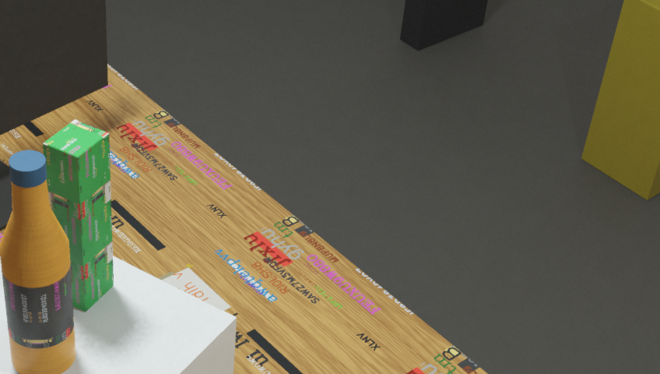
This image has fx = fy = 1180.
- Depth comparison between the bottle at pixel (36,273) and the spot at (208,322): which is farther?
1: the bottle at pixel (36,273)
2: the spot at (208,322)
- 2
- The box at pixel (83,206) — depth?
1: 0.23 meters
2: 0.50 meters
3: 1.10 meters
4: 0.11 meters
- 3
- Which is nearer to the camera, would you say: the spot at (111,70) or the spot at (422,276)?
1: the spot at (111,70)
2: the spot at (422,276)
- 1
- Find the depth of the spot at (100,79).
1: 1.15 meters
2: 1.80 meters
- 2
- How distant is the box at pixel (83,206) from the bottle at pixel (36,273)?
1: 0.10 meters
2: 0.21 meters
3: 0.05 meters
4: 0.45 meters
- 1
